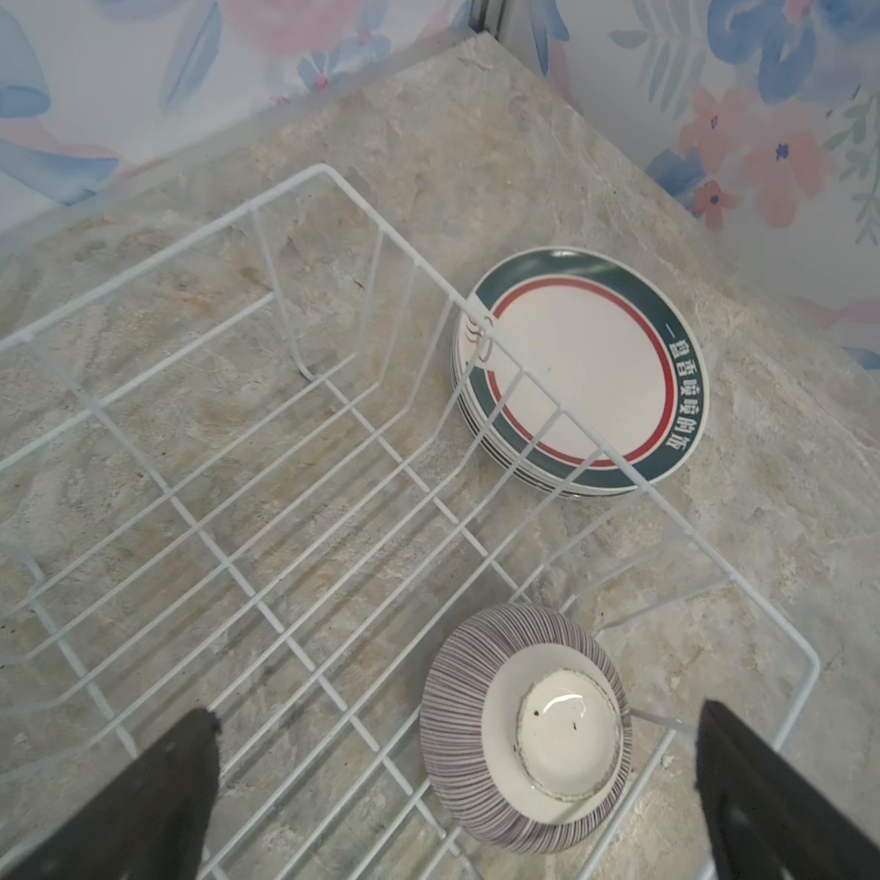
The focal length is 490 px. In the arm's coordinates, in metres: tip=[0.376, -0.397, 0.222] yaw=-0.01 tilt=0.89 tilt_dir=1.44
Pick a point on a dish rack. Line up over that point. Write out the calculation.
Dish rack: pixel (188, 502)
Going straight down, the gripper lands at: (389, 703)
Gap right in the image: about -0.128 m
Gap up in the image: about 0.107 m
Image right, in the arm's axes = (cos(yaw), sin(yaw)) = (cos(-0.01), sin(-0.01)) = (1.000, -0.010)
Image up, in the arm's axes = (-sin(yaw), cos(yaw)) = (0.010, 1.000)
Move = gap right * image right + gap up * image up = -0.128 * (1.000, -0.010) + 0.107 * (0.010, 1.000) = (-0.127, 0.108) m
Target = tip + move = (0.376, -0.397) + (-0.127, 0.108) = (0.249, -0.289) m
Distance to move = sqrt((-0.127)^2 + 0.108^2) = 0.167 m
Lined up already (within 0.02 m)? 0.167 >= 0.02, so no
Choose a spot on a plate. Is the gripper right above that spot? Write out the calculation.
Plate: pixel (593, 325)
Going straight down, the gripper lands at: (389, 703)
Gap right in the image: about 0.142 m
Gap up in the image: about 0.238 m
Image right, in the arm's axes = (cos(yaw), sin(yaw)) = (cos(-0.01), sin(-0.01)) = (1.000, -0.010)
Image up, in the arm's axes = (-sin(yaw), cos(yaw)) = (0.010, 1.000)
Move = gap right * image right + gap up * image up = 0.142 * (1.000, -0.010) + 0.238 * (0.010, 1.000) = (0.144, 0.237) m
Target = tip + move = (0.376, -0.397) + (0.144, 0.237) = (0.520, -0.160) m
Distance to move = sqrt(0.144^2 + 0.237^2) = 0.277 m
Lined up (within 0.02 m)? 0.277 >= 0.02, so no
